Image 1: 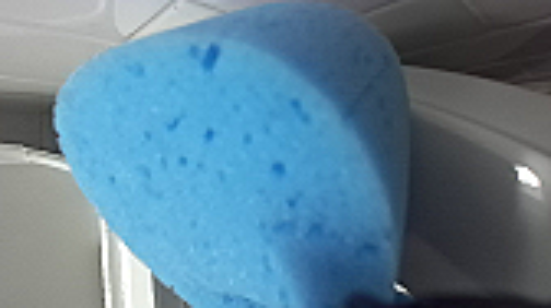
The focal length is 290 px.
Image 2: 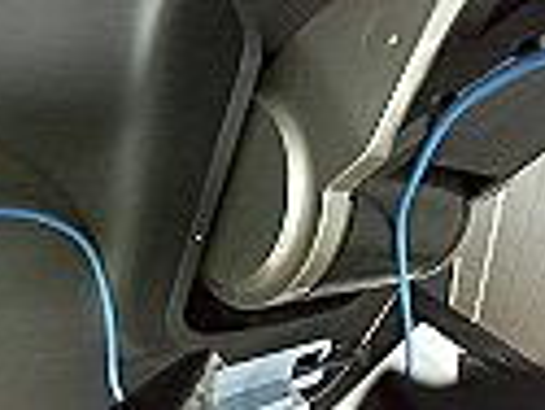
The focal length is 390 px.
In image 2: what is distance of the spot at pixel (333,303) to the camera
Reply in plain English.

The estimated depth of the spot at pixel (333,303) from the camera is 32.8 cm.

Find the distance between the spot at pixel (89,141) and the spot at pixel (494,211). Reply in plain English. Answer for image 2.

A string stretched from the spot at pixel (89,141) to the spot at pixel (494,211) would measure 131.8 cm.

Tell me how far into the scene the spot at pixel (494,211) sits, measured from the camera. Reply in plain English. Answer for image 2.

The camera sees the spot at pixel (494,211) at a depth of 124.6 cm.

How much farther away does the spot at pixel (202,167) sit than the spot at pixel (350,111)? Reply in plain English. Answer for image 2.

From the camera, the spot at pixel (202,167) is more distant than the spot at pixel (350,111) by 3.1 cm.

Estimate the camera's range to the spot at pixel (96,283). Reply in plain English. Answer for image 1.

The spot at pixel (96,283) appears at a camera distance of 35.0 cm.

